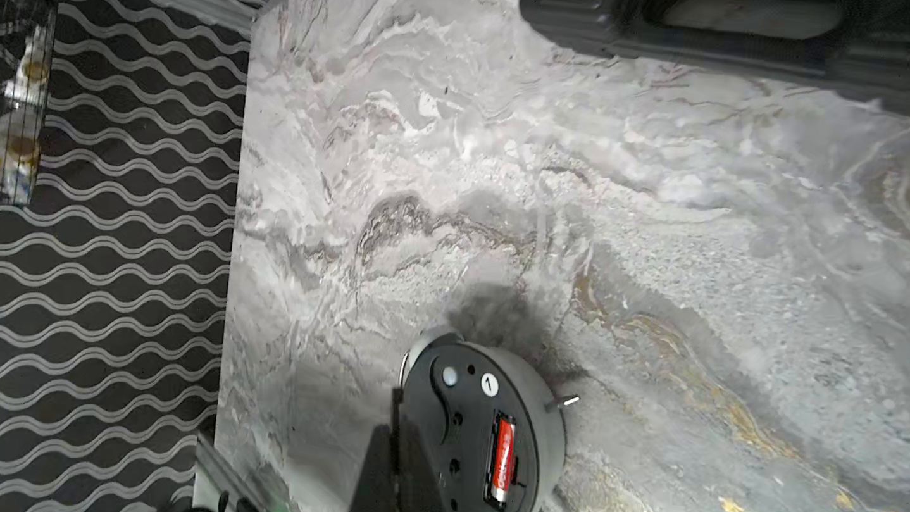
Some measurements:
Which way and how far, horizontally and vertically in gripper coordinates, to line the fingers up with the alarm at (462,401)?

Right by 4.1 centimetres, down by 15.6 centimetres

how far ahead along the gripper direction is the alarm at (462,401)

14.7 centimetres

